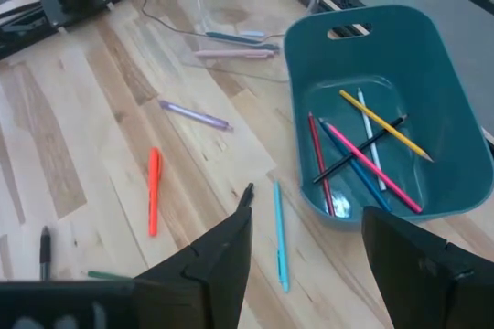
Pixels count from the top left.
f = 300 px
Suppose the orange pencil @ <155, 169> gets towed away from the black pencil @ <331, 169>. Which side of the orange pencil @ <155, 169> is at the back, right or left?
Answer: right
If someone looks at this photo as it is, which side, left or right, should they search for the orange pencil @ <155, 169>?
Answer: left
